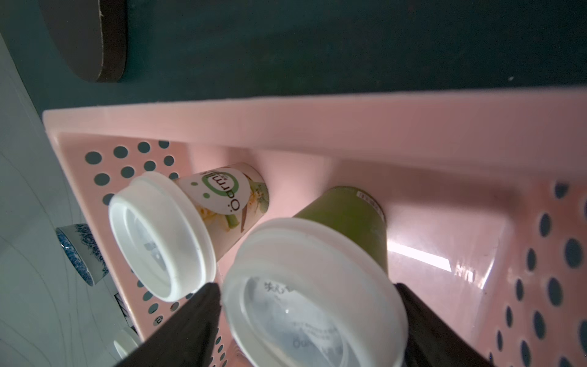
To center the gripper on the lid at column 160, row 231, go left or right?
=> It's left for the lid at column 160, row 231.
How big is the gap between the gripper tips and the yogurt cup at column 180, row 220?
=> 66 mm, roughly.
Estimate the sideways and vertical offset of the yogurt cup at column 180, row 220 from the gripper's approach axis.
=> It's 58 mm to the left and 27 mm up.
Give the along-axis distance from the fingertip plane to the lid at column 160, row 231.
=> About 12 mm.
